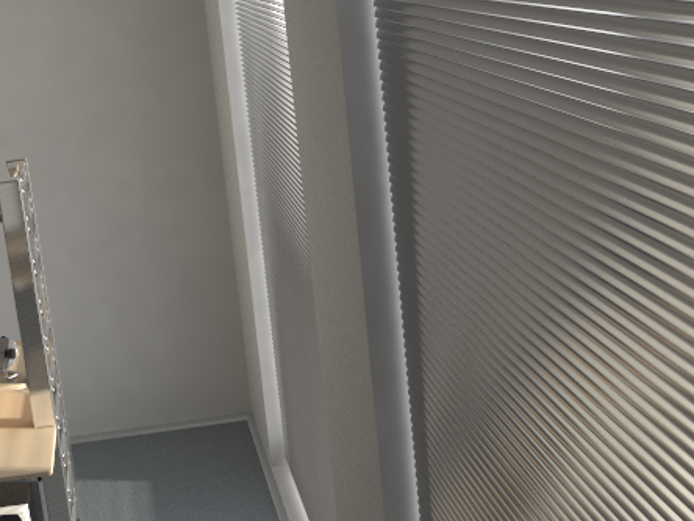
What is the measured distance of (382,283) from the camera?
9.23 feet

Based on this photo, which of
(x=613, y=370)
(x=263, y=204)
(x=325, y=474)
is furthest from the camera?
(x=263, y=204)

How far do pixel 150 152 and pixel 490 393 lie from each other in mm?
4300

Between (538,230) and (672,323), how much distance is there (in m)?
0.43

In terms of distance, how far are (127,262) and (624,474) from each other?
495 cm

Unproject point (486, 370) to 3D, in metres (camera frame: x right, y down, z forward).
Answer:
(0.21, 0.17, 2.17)

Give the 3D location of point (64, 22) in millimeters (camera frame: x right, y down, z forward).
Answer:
(-1251, -1056, 6076)

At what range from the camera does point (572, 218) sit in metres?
1.66

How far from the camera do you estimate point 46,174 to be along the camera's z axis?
244 inches

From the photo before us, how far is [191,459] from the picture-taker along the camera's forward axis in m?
6.15

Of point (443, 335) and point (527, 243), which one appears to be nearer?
point (527, 243)

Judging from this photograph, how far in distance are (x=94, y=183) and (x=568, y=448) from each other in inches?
186

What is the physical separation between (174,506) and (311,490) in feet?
3.13

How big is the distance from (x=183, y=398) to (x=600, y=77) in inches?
205

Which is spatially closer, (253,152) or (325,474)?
(325,474)

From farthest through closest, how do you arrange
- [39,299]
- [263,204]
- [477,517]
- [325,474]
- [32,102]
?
1. [32,102]
2. [263,204]
3. [39,299]
4. [325,474]
5. [477,517]

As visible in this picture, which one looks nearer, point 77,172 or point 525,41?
point 525,41

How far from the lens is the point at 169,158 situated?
20.6ft

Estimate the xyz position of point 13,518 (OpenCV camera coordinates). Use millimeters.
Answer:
(-1061, 822, 4328)

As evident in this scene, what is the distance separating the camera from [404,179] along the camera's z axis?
8.54 feet

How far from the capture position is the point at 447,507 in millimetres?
2605

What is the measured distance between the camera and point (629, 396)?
5.06ft

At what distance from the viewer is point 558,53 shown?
1.62 m
